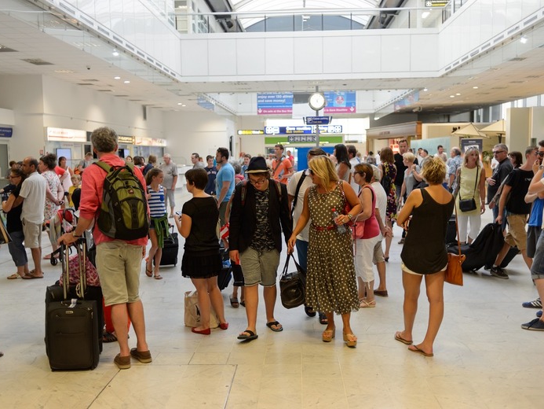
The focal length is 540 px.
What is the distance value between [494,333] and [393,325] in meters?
0.89

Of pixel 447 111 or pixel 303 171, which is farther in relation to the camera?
pixel 447 111

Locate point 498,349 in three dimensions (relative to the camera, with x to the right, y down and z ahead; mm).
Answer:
(1848, 1184, 4372)

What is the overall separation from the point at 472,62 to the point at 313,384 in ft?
47.9

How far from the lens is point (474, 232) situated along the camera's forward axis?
7966 millimetres

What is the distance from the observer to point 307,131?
3509 cm

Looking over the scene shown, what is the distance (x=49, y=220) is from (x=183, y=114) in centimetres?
2433

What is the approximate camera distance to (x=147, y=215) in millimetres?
4023

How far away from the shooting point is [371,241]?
17.7ft

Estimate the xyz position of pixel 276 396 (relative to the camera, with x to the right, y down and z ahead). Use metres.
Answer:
(0.03, 1.27, 3.56)

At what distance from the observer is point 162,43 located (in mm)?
17200

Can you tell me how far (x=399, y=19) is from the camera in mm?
21200

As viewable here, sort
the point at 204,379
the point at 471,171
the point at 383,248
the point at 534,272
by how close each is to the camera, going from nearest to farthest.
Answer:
the point at 204,379
the point at 534,272
the point at 471,171
the point at 383,248

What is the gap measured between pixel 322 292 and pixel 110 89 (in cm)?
1718

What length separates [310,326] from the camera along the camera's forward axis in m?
5.03

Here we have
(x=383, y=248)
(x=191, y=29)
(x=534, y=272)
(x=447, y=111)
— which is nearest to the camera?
(x=534, y=272)

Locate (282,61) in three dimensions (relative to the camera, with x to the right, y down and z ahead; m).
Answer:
(0.40, -5.16, 19.39)

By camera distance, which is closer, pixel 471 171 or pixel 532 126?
pixel 471 171

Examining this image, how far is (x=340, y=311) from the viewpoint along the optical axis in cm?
439

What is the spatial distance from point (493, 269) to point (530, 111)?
1525 cm

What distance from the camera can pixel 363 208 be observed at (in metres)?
4.97

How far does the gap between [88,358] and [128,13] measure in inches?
474

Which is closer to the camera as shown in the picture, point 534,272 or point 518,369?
point 518,369
